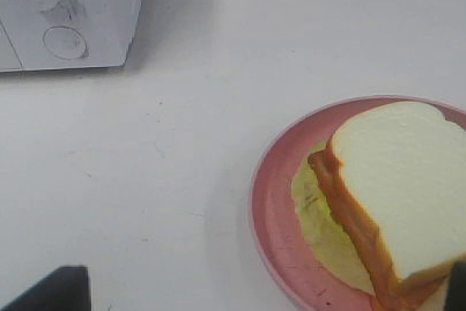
| width (the round button at (65, 42)) | 3.5 cm |
| the round button at (65, 42) depth estimate | 50.2 cm |
